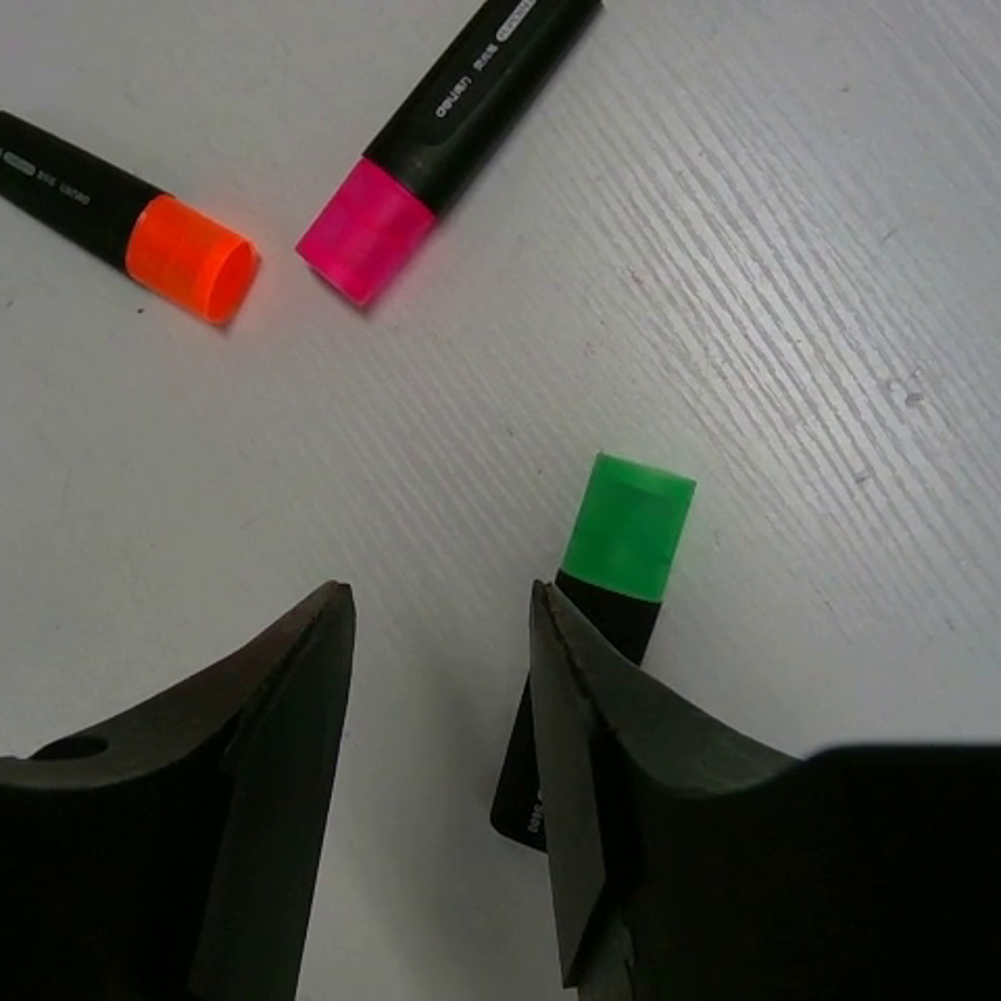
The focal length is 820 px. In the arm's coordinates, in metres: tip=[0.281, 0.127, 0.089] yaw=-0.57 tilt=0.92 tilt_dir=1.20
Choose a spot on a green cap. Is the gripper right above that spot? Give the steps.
Green cap: pixel (637, 505)
Going straight down, the gripper lands at: (521, 577)
Error right in the picture ~ 0.032 m
Error up in the picture ~ 0.021 m
Picture right, in the arm's axes = (cos(yaw), sin(yaw)) = (cos(-0.57), sin(-0.57)) = (0.842, -0.540)
Picture up, in the arm's axes = (-sin(yaw), cos(yaw)) = (0.540, 0.842)
Move = error right * picture right + error up * picture up = 0.032 * (0.842, -0.540) + 0.021 * (0.540, 0.842) = (0.038, 0.000) m
New position = tip + move = (0.281, 0.127) + (0.038, 0.000) = (0.319, 0.127) m
Distance to move = sqrt(0.038**2 + 0.000**2) = 0.038 m
Lined up (within 0.02 m)? 0.038 >= 0.02, so no
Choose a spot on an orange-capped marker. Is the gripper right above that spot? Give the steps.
Orange-capped marker: pixel (101, 207)
Going straight down, the gripper lands at: (521, 577)
Error right in the picture ~ -0.125 m
Error up in the picture ~ 0.108 m
Picture right, in the arm's axes = (cos(yaw), sin(yaw)) = (cos(-0.57), sin(-0.57)) = (0.842, -0.540)
Picture up, in the arm's axes = (-sin(yaw), cos(yaw)) = (0.540, 0.842)
Move = error right * picture right + error up * picture up = -0.125 * (0.842, -0.540) + 0.108 * (0.540, 0.842) = (-0.047, 0.158) m
New position = tip + move = (0.281, 0.127) + (-0.047, 0.158) = (0.234, 0.285) m
Distance to move = sqrt((-0.047)**2 + 0.158**2) = 0.165 m
Lined up (within 0.02 m)? 0.165 >= 0.02, so no
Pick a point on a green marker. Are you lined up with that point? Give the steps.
Green marker: pixel (620, 557)
Going straight down, the gripper lands at: (521, 577)
Error right in the picture ~ 0.028 m
Error up in the picture ~ 0.007 m
Picture right, in the arm's axes = (cos(yaw), sin(yaw)) = (cos(-0.57), sin(-0.57)) = (0.842, -0.540)
Picture up, in the arm's axes = (-sin(yaw), cos(yaw)) = (0.540, 0.842)
Move = error right * picture right + error up * picture up = 0.028 * (0.842, -0.540) + 0.007 * (0.540, 0.842) = (0.027, -0.009) m
New position = tip + move = (0.281, 0.127) + (0.027, -0.009) = (0.308, 0.118) m
Distance to move = sqrt(0.027**2 + (-0.009)**2) = 0.028 m
Lined up (within 0.02 m)? 0.028 >= 0.02, so no
